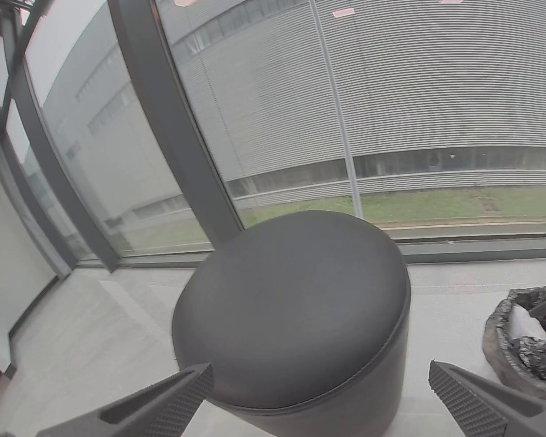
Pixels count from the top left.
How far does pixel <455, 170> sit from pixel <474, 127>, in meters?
Going straight from pixel <474, 127> to pixel <455, 170> covers 0.154 meters.
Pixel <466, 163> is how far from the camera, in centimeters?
Relative to the camera, pixel <466, 163> sits at a depth of 56.0 centimeters.
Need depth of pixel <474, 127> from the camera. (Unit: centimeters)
In camera coordinates, pixel <474, 127> has a depth of 50.2 centimeters.
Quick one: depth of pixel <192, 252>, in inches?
From the lens, pixel <192, 252> is about 51.6 inches away.
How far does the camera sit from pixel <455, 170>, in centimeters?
In this image, the depth of pixel <455, 170> is roughly 58.8 centimeters.
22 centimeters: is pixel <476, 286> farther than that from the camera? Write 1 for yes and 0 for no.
1
